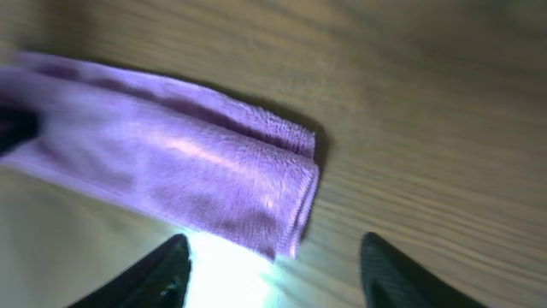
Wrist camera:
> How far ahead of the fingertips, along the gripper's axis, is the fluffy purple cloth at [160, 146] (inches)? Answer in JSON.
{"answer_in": 5.0}
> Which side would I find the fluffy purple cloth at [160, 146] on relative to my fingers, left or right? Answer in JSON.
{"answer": "left"}
